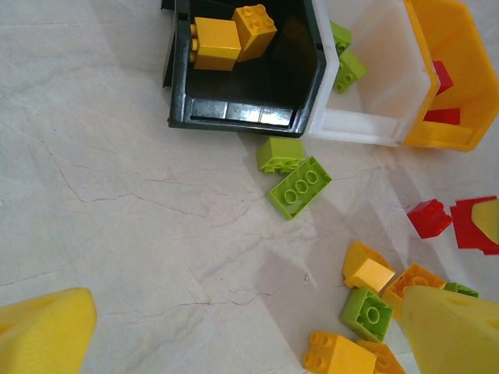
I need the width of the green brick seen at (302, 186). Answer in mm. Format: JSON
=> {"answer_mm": 32}
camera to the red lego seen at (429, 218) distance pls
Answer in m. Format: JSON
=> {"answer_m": 0.316}
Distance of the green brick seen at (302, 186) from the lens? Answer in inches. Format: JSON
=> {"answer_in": 11.3}
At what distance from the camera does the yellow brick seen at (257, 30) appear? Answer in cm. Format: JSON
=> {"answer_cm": 28.3}
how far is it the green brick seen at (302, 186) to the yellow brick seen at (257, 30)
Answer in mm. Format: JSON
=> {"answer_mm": 151}
